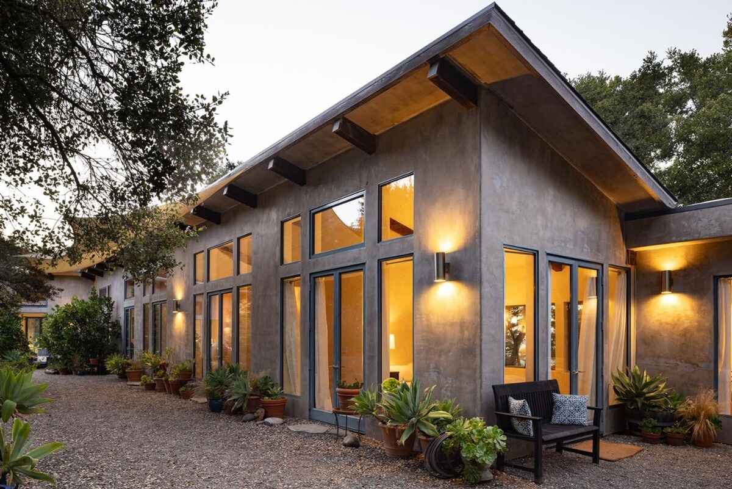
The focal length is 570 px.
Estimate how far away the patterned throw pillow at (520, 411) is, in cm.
569.1
